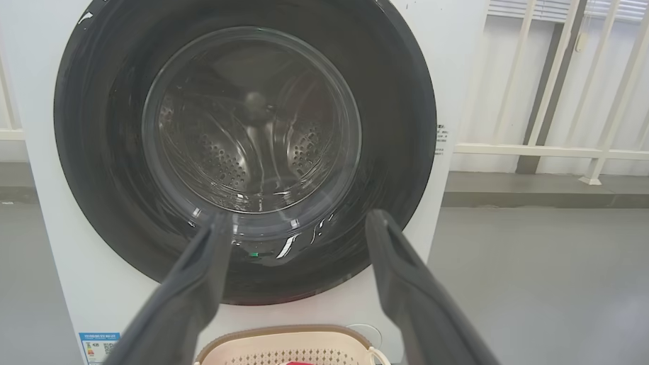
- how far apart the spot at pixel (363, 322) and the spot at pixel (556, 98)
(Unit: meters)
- 1.43 metres
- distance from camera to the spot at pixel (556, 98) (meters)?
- 1.52 metres
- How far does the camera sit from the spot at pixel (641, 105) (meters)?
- 1.55 metres
